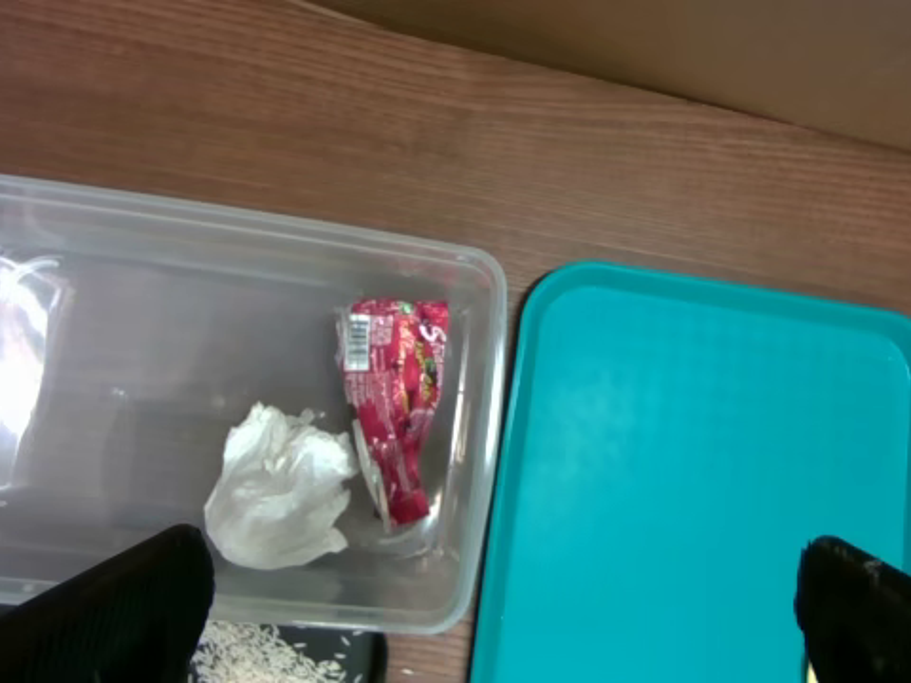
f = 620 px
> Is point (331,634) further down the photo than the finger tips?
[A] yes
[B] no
A
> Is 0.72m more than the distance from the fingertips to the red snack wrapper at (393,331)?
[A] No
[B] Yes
B
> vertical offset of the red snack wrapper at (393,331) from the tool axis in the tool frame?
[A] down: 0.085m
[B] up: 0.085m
A
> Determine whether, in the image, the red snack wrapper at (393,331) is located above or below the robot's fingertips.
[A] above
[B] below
A
